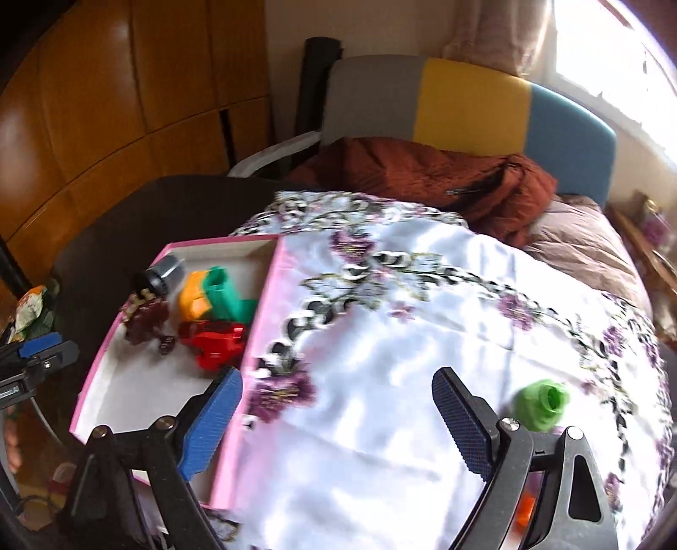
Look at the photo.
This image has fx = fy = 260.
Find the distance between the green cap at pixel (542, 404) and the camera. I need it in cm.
I'd say 15cm.
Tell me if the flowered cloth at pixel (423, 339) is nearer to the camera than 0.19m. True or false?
False
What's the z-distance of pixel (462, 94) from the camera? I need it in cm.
Maybe 58cm.
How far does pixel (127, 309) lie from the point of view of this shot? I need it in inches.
It's roughly 8in from the lens.
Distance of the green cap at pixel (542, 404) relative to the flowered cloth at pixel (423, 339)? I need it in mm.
About 135mm, straight-line.
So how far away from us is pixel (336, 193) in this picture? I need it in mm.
It's roughly 412mm from the lens.
